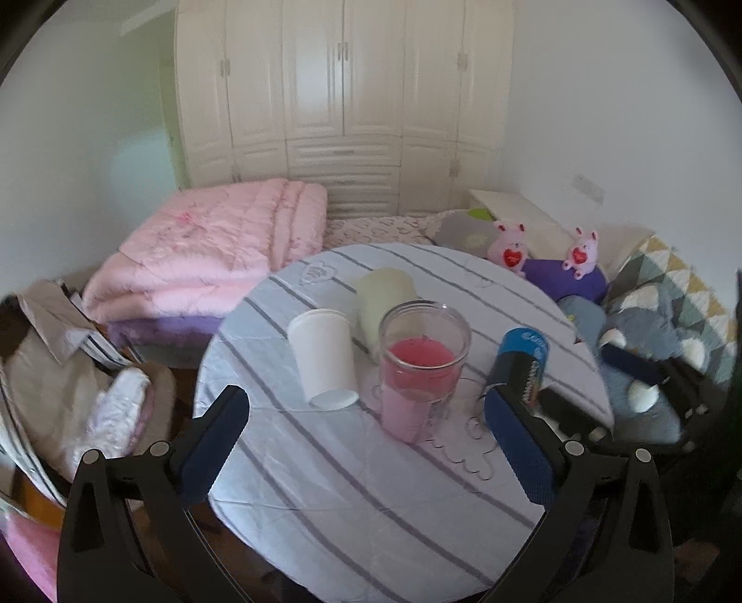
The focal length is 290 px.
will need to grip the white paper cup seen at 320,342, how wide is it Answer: The white paper cup seen at 320,342: about 0.059 meters.
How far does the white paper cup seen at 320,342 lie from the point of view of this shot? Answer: Depth: 0.289 meters.
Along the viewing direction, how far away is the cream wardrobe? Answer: It's about 1.530 meters away.
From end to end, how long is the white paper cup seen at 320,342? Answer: I'd put the white paper cup seen at 320,342 at 0.106 meters.
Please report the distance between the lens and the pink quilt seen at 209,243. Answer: About 0.888 meters.
